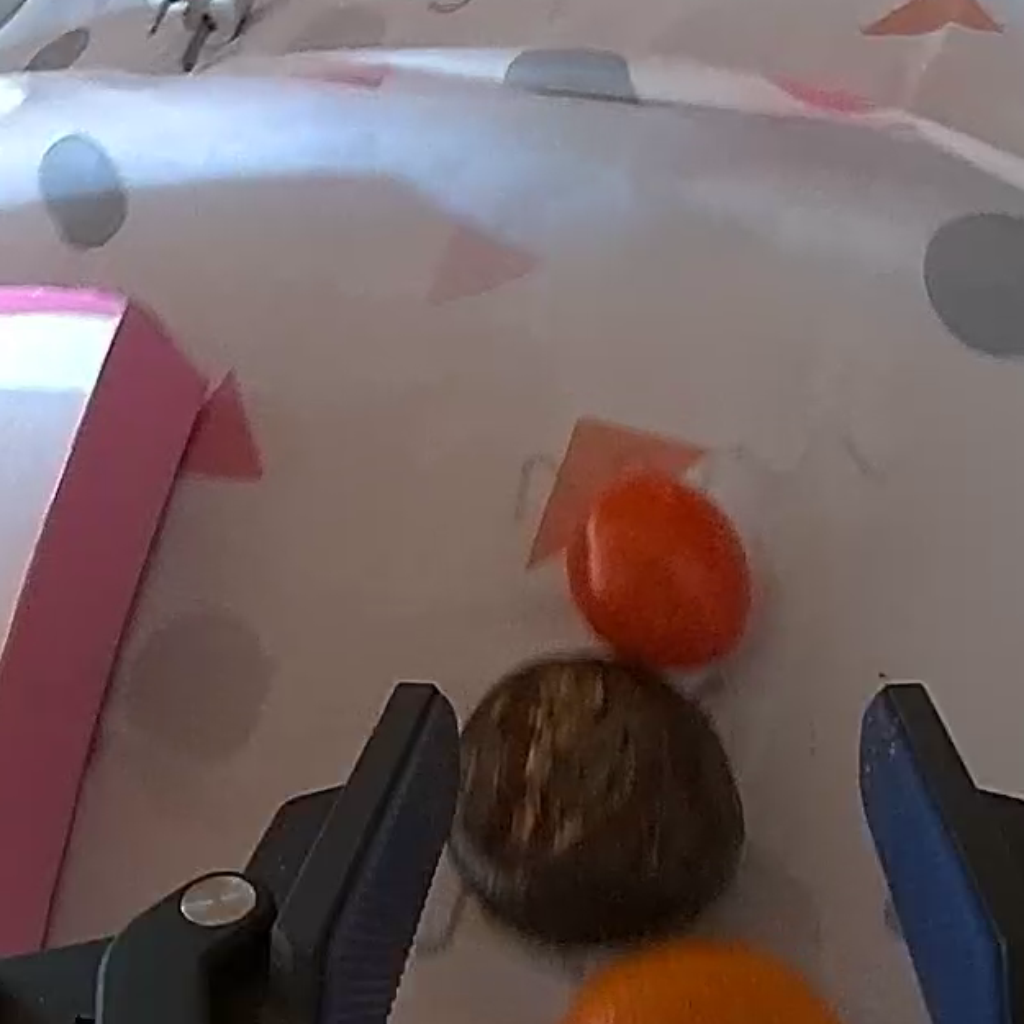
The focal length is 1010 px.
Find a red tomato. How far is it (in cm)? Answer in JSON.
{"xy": [656, 554], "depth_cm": 14.8}
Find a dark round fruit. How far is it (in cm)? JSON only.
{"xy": [600, 806], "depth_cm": 12.9}
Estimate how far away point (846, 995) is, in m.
0.13
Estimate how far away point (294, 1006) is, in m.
0.07
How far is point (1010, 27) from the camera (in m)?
0.21
